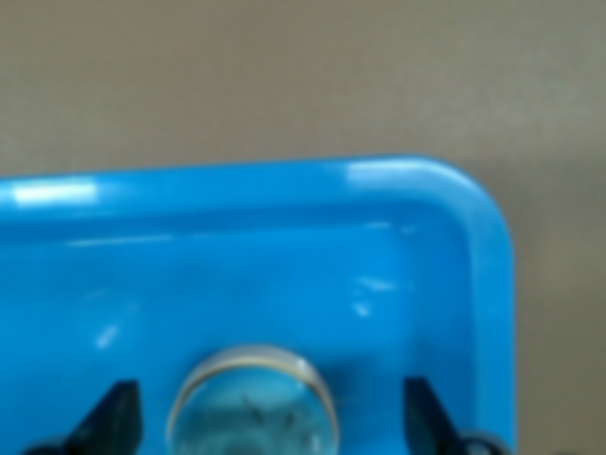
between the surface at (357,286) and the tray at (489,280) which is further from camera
The surface at (357,286)
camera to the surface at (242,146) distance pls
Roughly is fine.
Roughly 17 cm
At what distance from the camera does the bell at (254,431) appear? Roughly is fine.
Roughly 14 cm
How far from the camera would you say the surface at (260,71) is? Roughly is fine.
Roughly 17 cm
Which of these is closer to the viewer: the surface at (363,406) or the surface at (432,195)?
The surface at (432,195)
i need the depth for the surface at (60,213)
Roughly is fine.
Roughly 14 cm
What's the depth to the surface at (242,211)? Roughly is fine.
Roughly 15 cm
